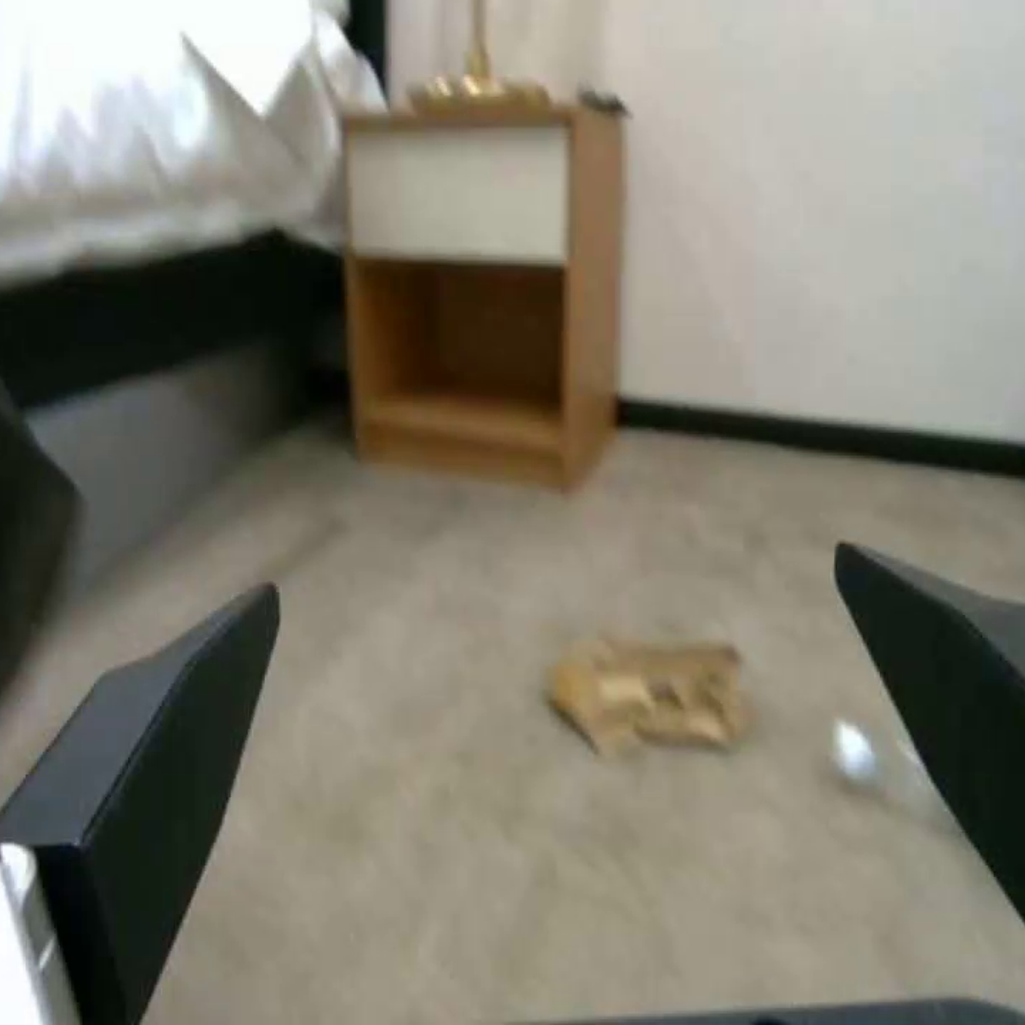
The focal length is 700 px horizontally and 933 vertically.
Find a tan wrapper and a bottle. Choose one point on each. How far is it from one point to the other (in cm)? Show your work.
Tan wrapper: at (648, 694), depth ≈ 64.7 cm
Bottle: at (873, 762), depth ≈ 57.7 cm
Offset across the image ≈ 17.5 cm
Depth offset = 64.7 - 57.7 = 7.0 cm
Straight-line distance = √(offset across the image² + depth offset²) = √(17.5² + 7.0²) = 18.8 cm
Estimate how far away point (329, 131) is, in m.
1.042
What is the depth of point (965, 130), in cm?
107.4
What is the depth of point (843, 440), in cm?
124.4
